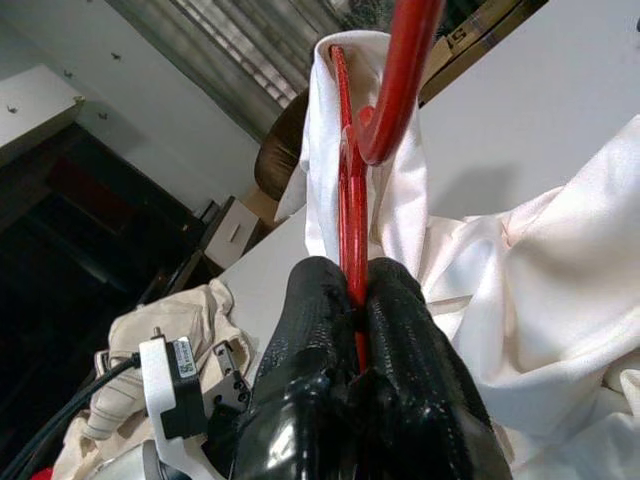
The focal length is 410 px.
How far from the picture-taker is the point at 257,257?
86.0 centimetres

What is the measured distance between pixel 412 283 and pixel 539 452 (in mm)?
159

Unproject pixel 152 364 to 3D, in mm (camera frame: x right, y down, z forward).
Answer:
(-94, 71, 228)

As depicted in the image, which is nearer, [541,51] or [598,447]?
[598,447]

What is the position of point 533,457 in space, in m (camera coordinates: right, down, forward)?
(0.099, 0.101, 0.187)

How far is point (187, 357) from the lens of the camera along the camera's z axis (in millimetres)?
238

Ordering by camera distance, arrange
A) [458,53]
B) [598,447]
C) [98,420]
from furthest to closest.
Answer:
[458,53] → [98,420] → [598,447]

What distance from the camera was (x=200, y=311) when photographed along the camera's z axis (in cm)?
76.6

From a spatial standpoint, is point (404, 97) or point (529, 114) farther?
point (529, 114)

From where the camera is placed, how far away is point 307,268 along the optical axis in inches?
3.38

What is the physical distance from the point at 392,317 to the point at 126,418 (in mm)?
660

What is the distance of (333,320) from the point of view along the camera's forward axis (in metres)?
0.069

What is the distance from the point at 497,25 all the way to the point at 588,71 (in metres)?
0.851

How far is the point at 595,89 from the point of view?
35.1 cm

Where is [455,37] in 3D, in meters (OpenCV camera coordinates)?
(0.428, -0.634, 1.274)

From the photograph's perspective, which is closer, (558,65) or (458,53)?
(558,65)

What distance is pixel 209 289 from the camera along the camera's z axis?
83.2cm

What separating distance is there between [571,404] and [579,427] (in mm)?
16

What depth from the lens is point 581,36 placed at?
0.424m

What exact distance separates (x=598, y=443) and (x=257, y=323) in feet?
1.666

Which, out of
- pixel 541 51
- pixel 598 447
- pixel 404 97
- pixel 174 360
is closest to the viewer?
pixel 404 97

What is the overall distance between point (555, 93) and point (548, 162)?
0.103m

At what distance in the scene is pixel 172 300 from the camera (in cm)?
77.3
